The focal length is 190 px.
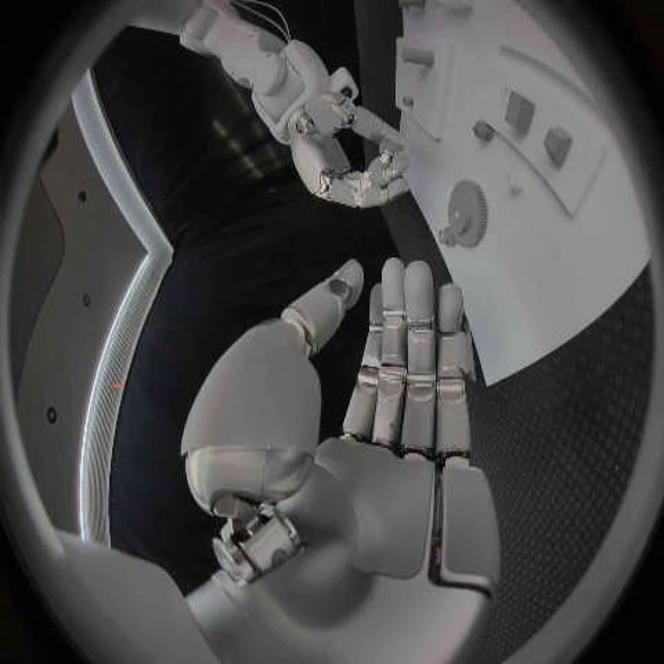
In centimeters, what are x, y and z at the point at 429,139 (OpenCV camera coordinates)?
(13.7, -22.3, 19.2)

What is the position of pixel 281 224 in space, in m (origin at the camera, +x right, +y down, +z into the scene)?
(-0.355, -0.575, 1.141)

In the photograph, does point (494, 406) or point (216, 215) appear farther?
point (216, 215)

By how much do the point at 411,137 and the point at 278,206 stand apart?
1.265m

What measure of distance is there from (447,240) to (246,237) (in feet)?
4.501

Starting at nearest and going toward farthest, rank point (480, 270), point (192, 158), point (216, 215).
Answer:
point (480, 270), point (192, 158), point (216, 215)

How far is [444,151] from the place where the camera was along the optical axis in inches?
6.70

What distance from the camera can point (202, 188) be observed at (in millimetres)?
1082

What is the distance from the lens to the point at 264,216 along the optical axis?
1.261 metres

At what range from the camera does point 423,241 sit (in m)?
0.307

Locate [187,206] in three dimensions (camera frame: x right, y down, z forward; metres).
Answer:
(-1.260, -0.860, 1.167)

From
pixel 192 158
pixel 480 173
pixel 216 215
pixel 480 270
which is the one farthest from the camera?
pixel 216 215

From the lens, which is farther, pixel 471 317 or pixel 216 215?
pixel 216 215

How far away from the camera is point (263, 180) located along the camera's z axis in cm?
113.7

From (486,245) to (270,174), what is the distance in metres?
1.413

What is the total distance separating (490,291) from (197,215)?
75.78 inches

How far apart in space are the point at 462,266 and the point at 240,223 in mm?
1608

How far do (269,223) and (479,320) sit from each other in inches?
53.54

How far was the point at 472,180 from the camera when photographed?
0.469 feet

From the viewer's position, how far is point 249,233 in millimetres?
1232

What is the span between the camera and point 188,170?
3.058ft

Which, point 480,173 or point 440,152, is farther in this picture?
point 440,152

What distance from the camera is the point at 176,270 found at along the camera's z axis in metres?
1.378
